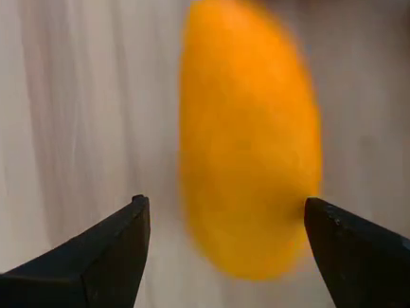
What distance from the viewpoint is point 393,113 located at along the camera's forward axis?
0.15 meters

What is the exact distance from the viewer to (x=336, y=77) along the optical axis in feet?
0.50

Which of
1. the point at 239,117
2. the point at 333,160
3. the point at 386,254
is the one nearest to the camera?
the point at 386,254

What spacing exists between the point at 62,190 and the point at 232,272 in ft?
0.33

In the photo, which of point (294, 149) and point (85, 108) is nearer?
point (294, 149)

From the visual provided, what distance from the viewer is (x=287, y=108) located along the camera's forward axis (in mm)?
104

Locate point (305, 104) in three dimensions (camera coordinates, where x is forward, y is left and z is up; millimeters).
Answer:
(108, -35, 18)

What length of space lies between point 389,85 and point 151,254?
0.15m

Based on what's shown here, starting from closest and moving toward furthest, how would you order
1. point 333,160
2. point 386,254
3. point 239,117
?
point 386,254
point 239,117
point 333,160

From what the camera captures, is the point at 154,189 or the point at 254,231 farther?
the point at 154,189

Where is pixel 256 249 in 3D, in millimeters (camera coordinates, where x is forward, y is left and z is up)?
(113, -19, -35)

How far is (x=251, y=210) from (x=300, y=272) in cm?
7.2

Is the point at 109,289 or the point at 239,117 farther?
the point at 239,117

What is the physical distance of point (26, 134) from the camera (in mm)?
159

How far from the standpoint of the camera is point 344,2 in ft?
0.49

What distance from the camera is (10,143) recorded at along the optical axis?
159mm

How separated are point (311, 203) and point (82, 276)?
7.4 cm

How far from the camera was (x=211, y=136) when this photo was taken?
0.10 meters

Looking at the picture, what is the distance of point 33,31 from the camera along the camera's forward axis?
15.6cm

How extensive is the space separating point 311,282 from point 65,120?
0.15 meters

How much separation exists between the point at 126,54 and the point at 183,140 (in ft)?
0.23

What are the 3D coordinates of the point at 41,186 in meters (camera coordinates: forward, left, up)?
(0.160, 0.086, -0.017)

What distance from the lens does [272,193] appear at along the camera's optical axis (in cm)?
10.7
